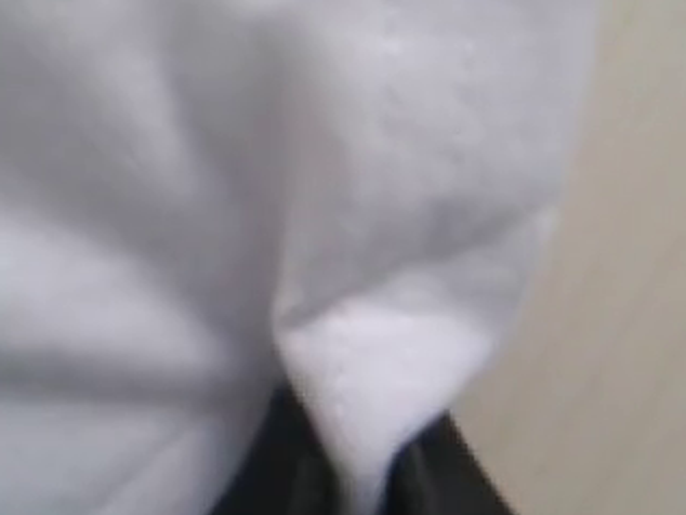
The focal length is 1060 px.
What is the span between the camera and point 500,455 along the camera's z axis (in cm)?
14.0

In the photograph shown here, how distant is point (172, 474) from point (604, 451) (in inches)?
2.23

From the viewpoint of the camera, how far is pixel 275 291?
0.397ft

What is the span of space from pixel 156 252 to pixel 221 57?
0.90 inches

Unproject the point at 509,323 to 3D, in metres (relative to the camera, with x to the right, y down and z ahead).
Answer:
(0.020, 0.008, 0.129)

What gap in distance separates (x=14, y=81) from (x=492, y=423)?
7.2 cm

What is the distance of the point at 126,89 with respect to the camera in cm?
11.2

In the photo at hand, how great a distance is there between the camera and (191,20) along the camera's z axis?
11.2 centimetres

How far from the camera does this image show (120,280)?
0.12m

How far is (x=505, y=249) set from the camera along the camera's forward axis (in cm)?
12.7

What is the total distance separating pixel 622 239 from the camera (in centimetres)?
12.9

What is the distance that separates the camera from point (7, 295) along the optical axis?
0.11m

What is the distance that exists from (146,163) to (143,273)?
0.01 metres

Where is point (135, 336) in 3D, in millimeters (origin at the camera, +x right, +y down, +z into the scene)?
(-23, 9, 120)

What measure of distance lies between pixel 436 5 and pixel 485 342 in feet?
0.13

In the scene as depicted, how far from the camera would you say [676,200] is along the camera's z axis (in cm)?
12.8

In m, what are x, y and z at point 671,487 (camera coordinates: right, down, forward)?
(0.044, 0.031, 0.146)

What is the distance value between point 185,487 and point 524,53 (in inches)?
2.48
